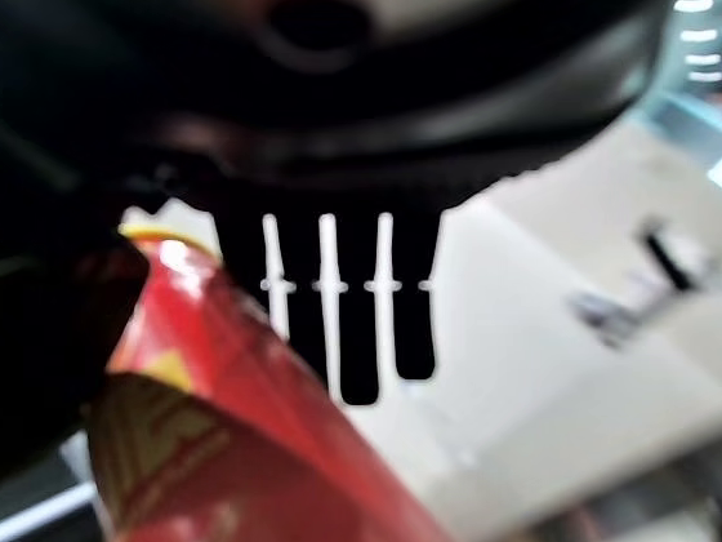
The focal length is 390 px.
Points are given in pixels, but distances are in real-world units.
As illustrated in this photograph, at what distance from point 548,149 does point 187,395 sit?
7.0cm

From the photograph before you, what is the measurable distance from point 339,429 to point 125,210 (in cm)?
4.9

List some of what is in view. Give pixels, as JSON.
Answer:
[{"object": "can", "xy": [237, 452]}]

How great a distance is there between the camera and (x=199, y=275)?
0.089 metres

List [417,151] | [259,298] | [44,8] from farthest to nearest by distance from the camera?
1. [259,298]
2. [417,151]
3. [44,8]

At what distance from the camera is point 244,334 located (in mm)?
75

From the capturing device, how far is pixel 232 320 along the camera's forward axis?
7.8cm

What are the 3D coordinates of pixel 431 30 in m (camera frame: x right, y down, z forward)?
(0.008, -0.027, 0.046)

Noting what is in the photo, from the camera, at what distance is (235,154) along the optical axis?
5.5cm

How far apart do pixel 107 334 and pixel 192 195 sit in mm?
27

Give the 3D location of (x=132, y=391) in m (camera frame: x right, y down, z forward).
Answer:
(-0.040, 0.021, 0.065)

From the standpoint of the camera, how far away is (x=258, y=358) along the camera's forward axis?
2.79 inches

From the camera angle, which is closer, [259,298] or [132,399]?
[132,399]

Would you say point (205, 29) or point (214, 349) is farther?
point (214, 349)

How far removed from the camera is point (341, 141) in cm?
5.6

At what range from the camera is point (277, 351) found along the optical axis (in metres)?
0.077

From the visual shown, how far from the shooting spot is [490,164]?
0.066 m
